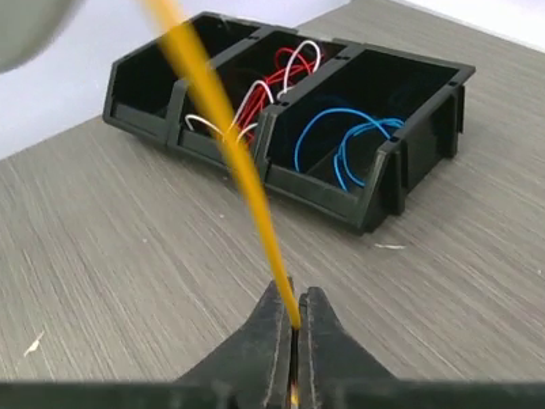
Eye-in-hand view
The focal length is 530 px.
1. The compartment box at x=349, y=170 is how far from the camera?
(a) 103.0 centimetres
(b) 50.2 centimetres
(b)
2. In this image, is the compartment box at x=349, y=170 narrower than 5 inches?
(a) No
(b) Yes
(a)
